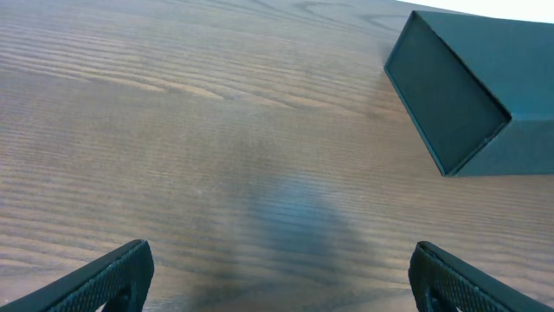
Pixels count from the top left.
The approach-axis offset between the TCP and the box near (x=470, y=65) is 189 mm.
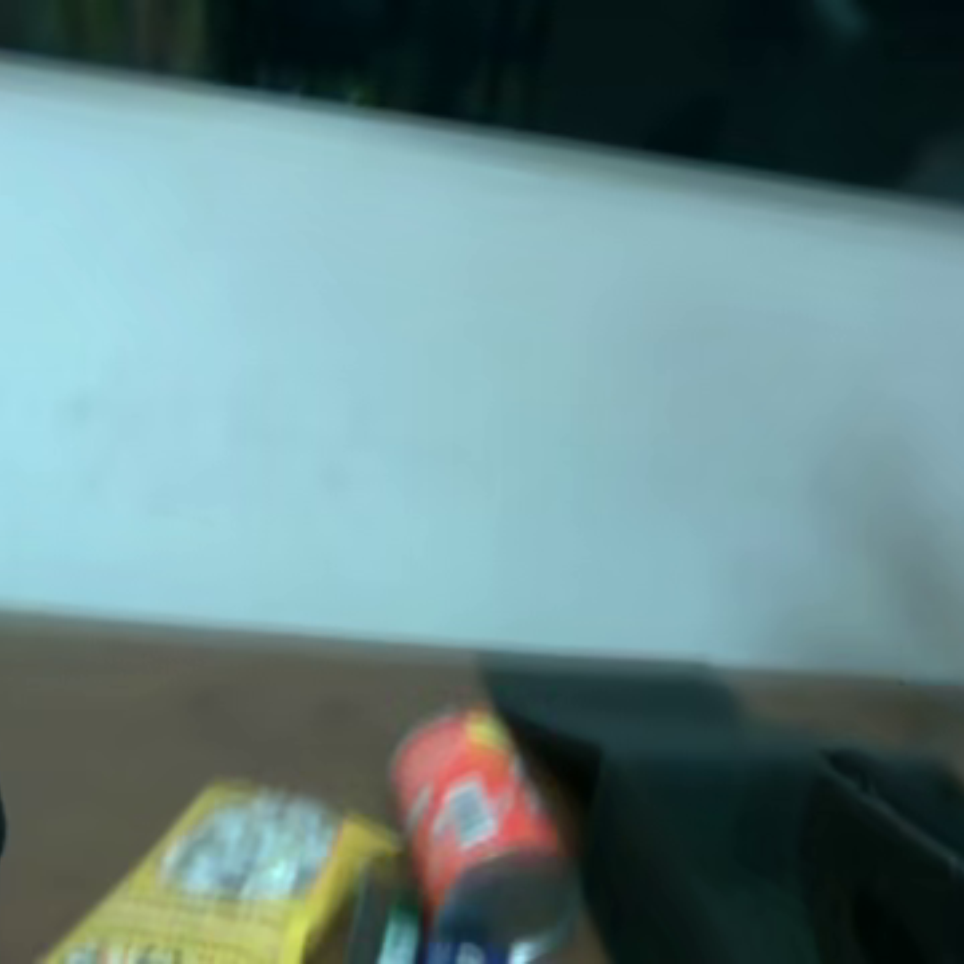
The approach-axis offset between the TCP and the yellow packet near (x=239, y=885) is 194 mm.
